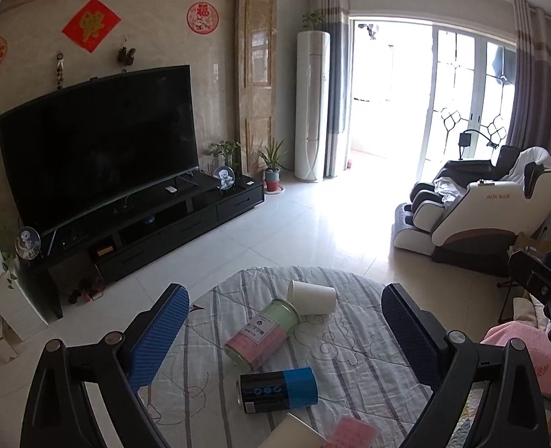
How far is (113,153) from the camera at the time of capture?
1.328 m

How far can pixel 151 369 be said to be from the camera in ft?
0.234

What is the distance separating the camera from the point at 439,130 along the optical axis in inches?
81.88

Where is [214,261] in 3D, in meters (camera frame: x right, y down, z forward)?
(-0.421, 0.256, 1.655)

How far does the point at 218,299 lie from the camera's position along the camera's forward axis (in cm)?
50.0

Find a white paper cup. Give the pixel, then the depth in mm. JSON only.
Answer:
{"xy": [312, 303], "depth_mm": 437}

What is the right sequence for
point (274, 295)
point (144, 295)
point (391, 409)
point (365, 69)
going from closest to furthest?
point (391, 409)
point (274, 295)
point (144, 295)
point (365, 69)

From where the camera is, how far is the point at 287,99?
8.311ft

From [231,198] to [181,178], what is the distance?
451 mm

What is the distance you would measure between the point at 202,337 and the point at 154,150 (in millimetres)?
1533

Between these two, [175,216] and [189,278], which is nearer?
[189,278]

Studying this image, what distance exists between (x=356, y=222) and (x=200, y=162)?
1461 millimetres

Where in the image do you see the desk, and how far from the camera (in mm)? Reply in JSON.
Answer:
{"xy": [370, 357], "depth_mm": 374}

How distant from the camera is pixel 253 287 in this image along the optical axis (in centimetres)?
52.9

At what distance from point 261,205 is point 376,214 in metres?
1.092

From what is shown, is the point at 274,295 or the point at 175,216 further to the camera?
the point at 175,216

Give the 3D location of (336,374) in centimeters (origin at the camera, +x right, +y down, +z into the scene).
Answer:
(10.1, 25.4, 35.2)

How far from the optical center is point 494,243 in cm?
123.6

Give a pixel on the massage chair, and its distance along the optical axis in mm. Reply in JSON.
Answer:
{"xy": [486, 208], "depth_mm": 1159}

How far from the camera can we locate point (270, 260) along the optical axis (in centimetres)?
166.4
